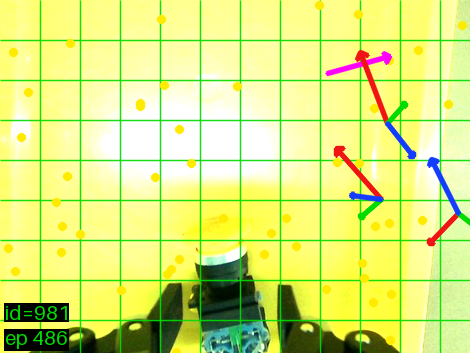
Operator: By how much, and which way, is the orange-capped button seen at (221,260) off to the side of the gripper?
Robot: The sideways correction needed to align the end effector with the orange-capped button seen at (221,260) is 5 millimeters left.
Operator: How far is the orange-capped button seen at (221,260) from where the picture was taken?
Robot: Looking through the camera, the orange-capped button seen at (221,260) is about 163 millimeters away.
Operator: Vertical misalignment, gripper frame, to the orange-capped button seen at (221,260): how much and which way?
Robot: In the tool frame, the up-or-down offset from the tool line to the orange-capped button seen at (221,260) is 23 millimeters up.
